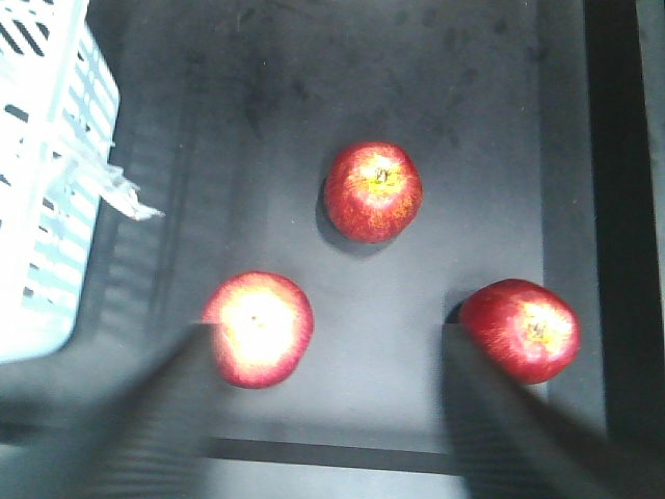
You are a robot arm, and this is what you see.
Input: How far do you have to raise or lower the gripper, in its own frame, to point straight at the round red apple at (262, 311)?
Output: Down: 3.9in.
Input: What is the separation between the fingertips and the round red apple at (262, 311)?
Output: Roughly 8.6in.
